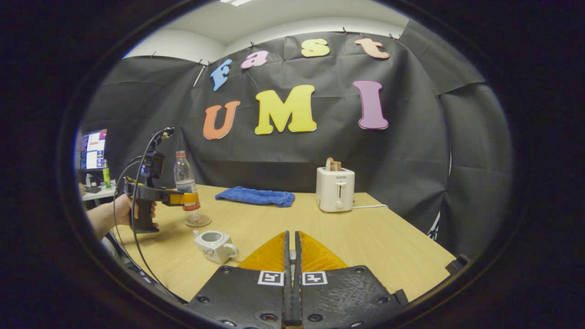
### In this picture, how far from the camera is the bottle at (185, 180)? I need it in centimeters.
Around 29.6 cm

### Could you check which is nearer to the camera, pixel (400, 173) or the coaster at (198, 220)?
The coaster at (198, 220)

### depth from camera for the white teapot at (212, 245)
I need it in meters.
Around 0.184 m

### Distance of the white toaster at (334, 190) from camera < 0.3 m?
No

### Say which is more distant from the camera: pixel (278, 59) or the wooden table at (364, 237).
Pixel (278, 59)

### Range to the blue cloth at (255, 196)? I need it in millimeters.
Around 640 mm

